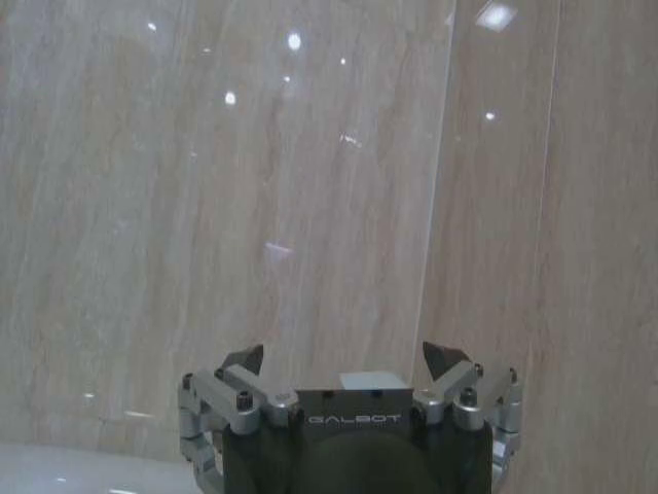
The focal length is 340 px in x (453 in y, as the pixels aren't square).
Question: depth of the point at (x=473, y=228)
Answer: About 466 millimeters

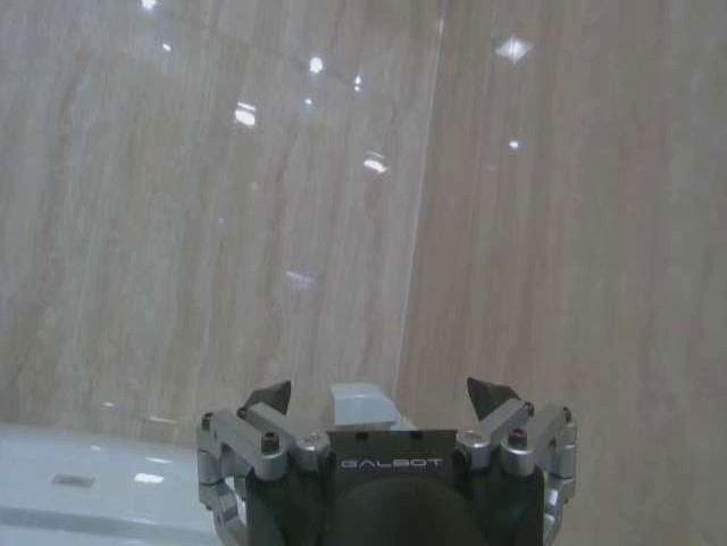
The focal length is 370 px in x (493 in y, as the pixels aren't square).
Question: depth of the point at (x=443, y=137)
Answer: About 721 millimeters

